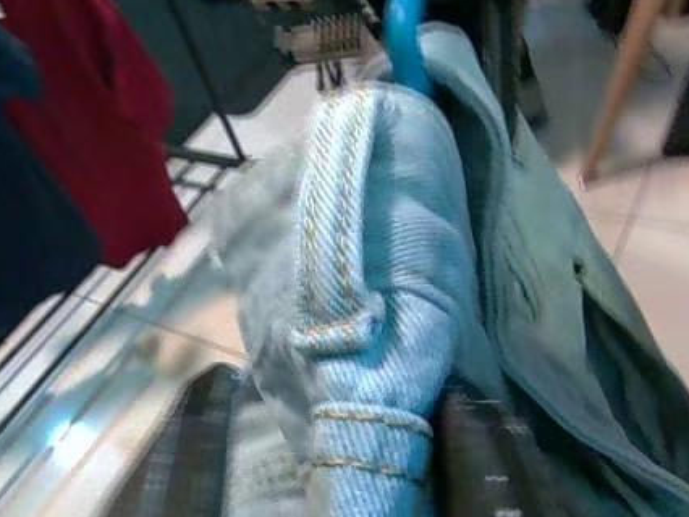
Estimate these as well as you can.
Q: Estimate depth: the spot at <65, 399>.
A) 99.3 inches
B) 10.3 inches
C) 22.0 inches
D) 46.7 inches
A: D
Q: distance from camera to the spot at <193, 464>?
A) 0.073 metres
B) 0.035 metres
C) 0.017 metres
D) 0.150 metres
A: A
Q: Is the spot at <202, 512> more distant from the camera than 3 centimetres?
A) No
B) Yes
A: B
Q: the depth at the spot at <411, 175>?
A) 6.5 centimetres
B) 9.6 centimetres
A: B
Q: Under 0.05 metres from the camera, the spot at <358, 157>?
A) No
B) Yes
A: A
